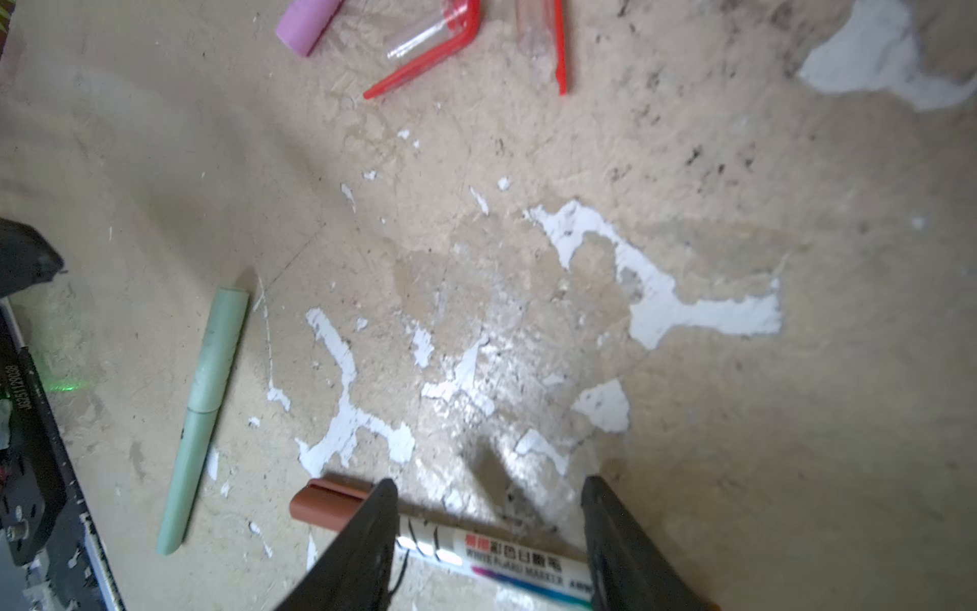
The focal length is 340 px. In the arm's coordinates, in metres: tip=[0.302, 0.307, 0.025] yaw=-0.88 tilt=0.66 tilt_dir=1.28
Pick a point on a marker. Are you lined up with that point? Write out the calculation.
Marker: at (501, 553)
Going straight down, the gripper lands at: (506, 479)
Gap right in the image ≈ -0.001 m
Gap up in the image ≈ -0.020 m
Image right, in the arm's axes = (cos(yaw), sin(yaw)) = (cos(-0.88), sin(-0.88)) = (0.637, -0.771)
Image up, in the arm's axes = (-sin(yaw), cos(yaw)) = (0.771, 0.637)
Move = gap right · image right + gap up · image up = -0.001 · (0.637, -0.771) + (-0.020) · (0.771, 0.637) = (-0.016, -0.012) m
Target = tip + move = (0.302, 0.307) + (-0.016, -0.012) = (0.286, 0.295) m
Distance to move = √((-0.016)² + (-0.012)²) = 0.02000 m
Lined up (within 0.02 m)? 0.02000 ≥ 0.02, so no
